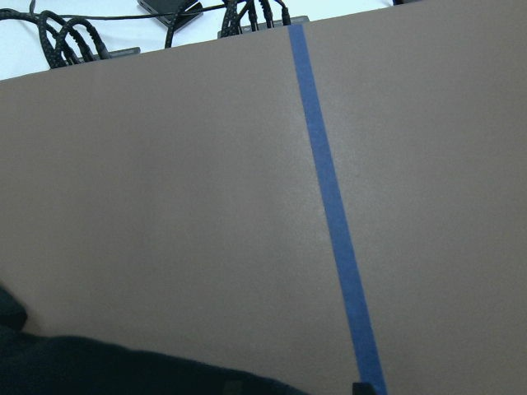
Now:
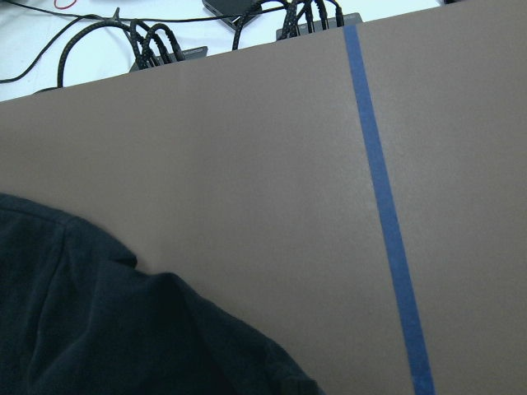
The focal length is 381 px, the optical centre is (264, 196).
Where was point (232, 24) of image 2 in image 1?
[169, 24]
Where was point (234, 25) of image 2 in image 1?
[169, 25]
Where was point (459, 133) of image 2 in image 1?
[420, 149]
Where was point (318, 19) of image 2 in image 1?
[263, 21]
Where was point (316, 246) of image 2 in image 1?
[257, 288]
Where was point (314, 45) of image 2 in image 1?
[256, 45]
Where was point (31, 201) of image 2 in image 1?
out of view
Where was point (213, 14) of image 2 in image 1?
[148, 12]
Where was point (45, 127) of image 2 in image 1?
out of view
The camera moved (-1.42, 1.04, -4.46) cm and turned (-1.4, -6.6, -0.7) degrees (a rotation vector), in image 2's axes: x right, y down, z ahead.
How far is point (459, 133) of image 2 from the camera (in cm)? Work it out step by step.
Match in image 1: (420, 149)
Lens distortion: small
Without the rotation = (420, 149) rotated by (1.4, 6.6, 0.7) degrees = (475, 139)
Parallax in x = 475 - 459 = 16 px
Pixels from centre = 475 - 264 = 211 px
Depth = (focal length * move right - pixels from centre * move ahead) / parallax = (381 * (-1.42) - 211 * (-4.46)) / 16 = (-541.02 - (-941.06)) / 16 = 400.04 / 16 = 25.0 cm
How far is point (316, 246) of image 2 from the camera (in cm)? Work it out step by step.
Match in image 1: (257, 288)
Lens distortion: small
Without the rotation = (257, 288) rotated by (1.4, 6.6, 0.7) degrees = (300, 279)
Parallax in y = 279 - 246 = 33 px
Pixels from centre = 279 - 196 = 83 px
Depth = (focal length * move down - pixels from centre * move ahead) / parallax = (381 * 1.04 - 83 * (-4.46)) / 33 = (396.24 - (-370.18)) / 33 = 766.42 / 33 = 23.2 cm
